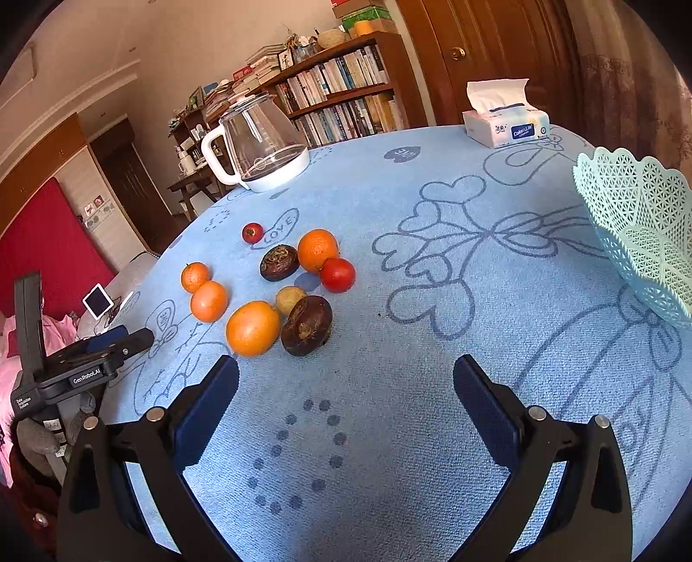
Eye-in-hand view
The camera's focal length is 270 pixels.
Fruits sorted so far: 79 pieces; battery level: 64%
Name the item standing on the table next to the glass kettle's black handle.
The kettle's handle is white, not black.
What distance is the tissue pack @ (506,127) from the camera at? Round it.
approx. 29 centimeters
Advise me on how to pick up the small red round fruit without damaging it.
Close the gripper slowly around its sides and use only light force so the skin doesn't split.
Give an estimate of the distance between the surface at (392,191) and the surface at (139,196). Round it.
approx. 542 centimeters
Where along the depth axis is the surface at (155,195), counting from the camera? Round it.
approx. 399 centimeters
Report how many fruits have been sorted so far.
So far, 79 pieces of fruit have been sorted.
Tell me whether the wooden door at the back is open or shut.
Shut.
How far is the tissue pack @ (506,127) to the surface at (430,442)? Round it.
approx. 41 centimeters
